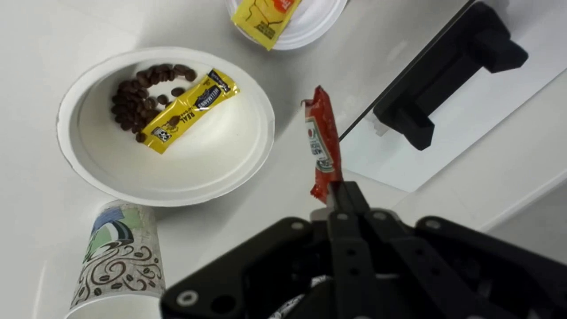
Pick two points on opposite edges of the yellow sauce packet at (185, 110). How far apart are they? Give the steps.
True span ≈ 2.5 cm
Edges: (175, 98), (195, 122)
Apparent span = √((195 - 175)² + (122 - 98)²) = 31 px
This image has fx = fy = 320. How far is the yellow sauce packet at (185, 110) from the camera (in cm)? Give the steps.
Distance = focal length · true span / apparent span = 320 · 2.5 / 31 = 25.8 cm
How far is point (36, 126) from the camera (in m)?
0.27
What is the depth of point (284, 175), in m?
0.40
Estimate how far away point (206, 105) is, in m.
0.27
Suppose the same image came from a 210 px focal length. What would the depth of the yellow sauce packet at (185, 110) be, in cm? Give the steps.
Distance = focal length · true span / apparent span = 210 · 2.5 / 31 = 16.9 cm
